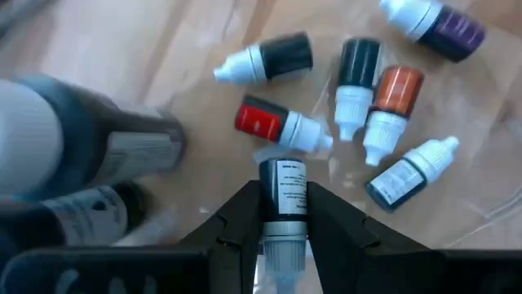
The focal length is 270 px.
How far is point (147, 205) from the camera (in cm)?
14.7
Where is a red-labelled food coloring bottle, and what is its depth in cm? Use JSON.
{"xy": [265, 119], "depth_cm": 12.0}
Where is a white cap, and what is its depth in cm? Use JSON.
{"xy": [31, 139], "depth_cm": 5.9}
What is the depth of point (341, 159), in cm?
14.2
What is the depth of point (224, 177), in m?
0.15
